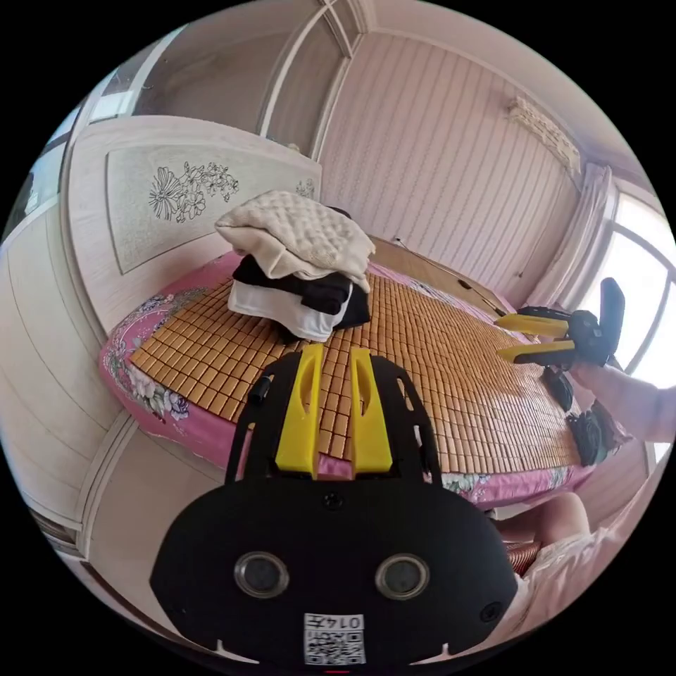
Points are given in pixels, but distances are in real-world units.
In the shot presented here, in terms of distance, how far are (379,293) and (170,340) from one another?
0.783m

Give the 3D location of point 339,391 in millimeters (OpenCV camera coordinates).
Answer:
(-5, 100, 419)

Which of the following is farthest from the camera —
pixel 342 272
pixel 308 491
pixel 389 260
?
pixel 389 260

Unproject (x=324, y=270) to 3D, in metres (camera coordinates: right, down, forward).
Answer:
(-0.034, -0.149, 0.379)

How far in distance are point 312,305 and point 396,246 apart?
1.964m

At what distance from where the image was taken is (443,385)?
0.524m

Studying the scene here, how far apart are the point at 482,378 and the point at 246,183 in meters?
1.318

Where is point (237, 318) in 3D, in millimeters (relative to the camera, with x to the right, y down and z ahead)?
(-283, -71, 493)

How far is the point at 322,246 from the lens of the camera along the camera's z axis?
369 millimetres

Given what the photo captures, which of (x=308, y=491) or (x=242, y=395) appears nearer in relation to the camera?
(x=308, y=491)

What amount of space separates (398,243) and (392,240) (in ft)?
0.247

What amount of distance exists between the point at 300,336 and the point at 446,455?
416mm

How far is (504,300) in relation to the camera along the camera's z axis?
1.864m

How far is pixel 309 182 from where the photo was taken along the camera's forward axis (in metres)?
1.386

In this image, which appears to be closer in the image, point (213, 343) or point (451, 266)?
point (213, 343)

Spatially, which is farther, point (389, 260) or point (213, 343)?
point (389, 260)

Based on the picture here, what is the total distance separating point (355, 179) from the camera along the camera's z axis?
1617 mm

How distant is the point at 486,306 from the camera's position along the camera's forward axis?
1416mm

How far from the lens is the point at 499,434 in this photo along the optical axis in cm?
42.1

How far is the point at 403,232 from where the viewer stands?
1933 millimetres

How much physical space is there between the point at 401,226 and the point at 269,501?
2.376 m

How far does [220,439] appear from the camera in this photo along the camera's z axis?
0.981 ft

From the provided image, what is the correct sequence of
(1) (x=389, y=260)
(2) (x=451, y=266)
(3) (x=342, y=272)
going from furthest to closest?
(2) (x=451, y=266)
(1) (x=389, y=260)
(3) (x=342, y=272)
